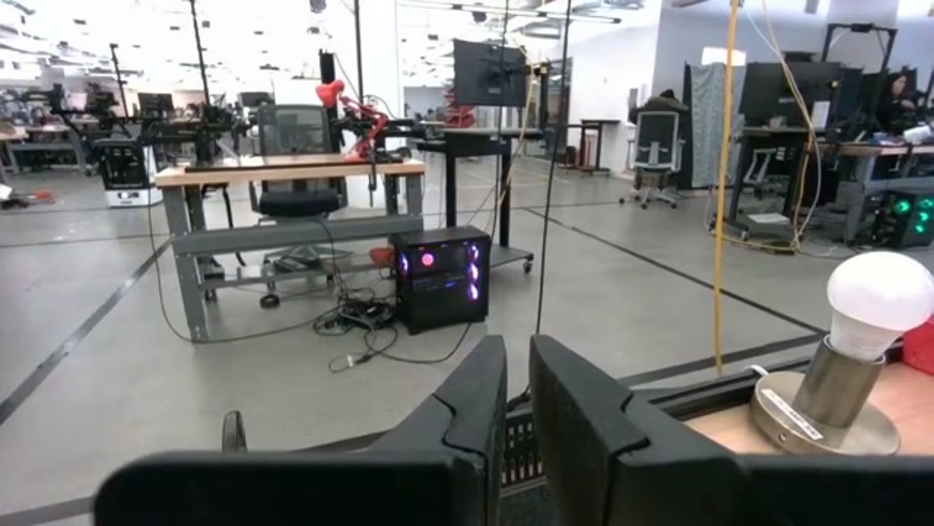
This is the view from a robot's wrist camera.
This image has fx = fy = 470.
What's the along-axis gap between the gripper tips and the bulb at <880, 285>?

Looks like 195 millimetres.

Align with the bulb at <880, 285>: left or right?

The answer is right.

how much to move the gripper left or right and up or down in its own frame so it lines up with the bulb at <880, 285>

It's 264 millimetres to the right and 63 millimetres down in the gripper's frame.

